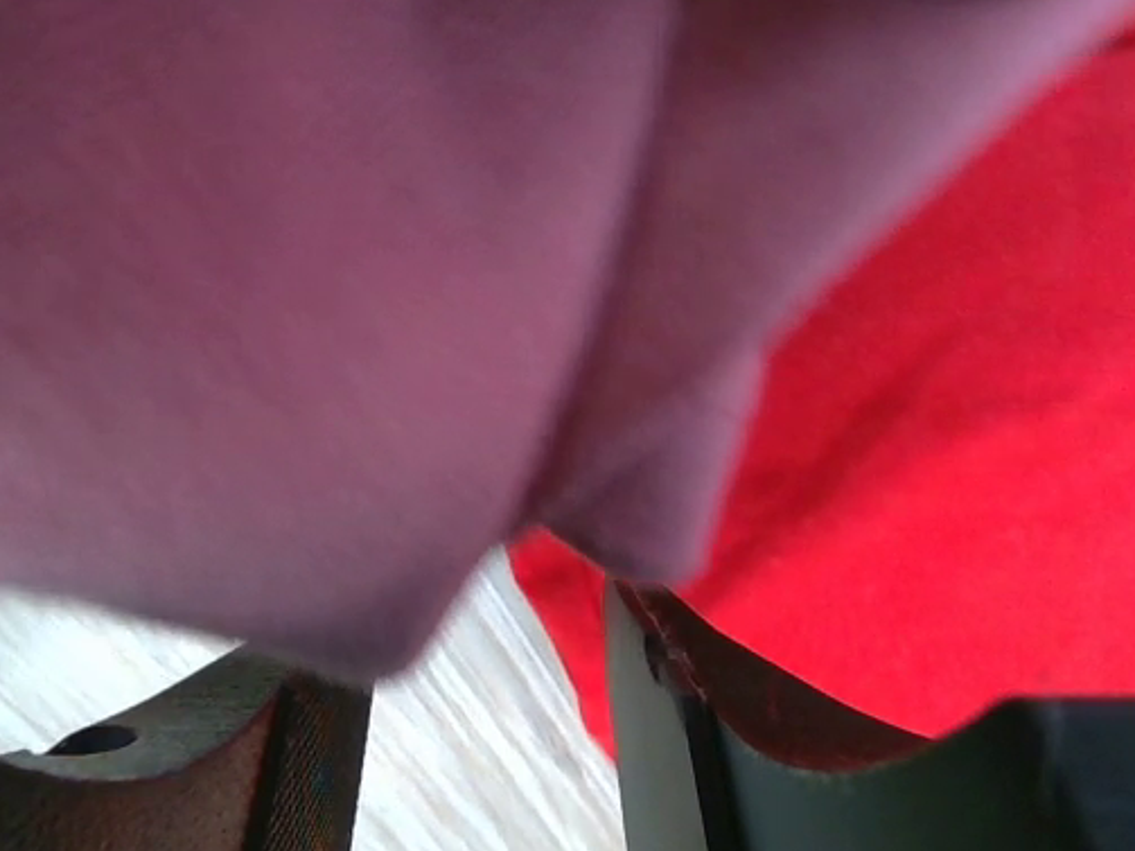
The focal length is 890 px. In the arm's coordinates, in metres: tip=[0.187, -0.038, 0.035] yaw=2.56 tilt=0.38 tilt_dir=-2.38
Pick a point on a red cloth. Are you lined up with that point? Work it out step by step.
Red cloth: pixel (982, 499)
Where the gripper would land: (485, 504)
Error right in the picture ~ 0.100 m
Error up in the picture ~ -0.001 m
Picture right, in the arm's axes = (cos(yaw), sin(yaw)) = (cos(2.56), sin(2.56)) = (-0.836, 0.549)
Picture up, in the arm's axes = (-sin(yaw), cos(yaw)) = (-0.549, -0.836)
Move = error right * picture right + error up * picture up = 0.100 * (-0.836, 0.549) + (-0.001) * (-0.549, -0.836) = (-0.083, 0.056) m
Goal = tip + move = (0.187, -0.038) + (-0.083, 0.056) = (0.104, 0.018) m
Length of the move = sqrt((-0.083)**2 + 0.056**2) = 0.100 m
Lined up (within 0.02 m)? 0.100 >= 0.02, so no
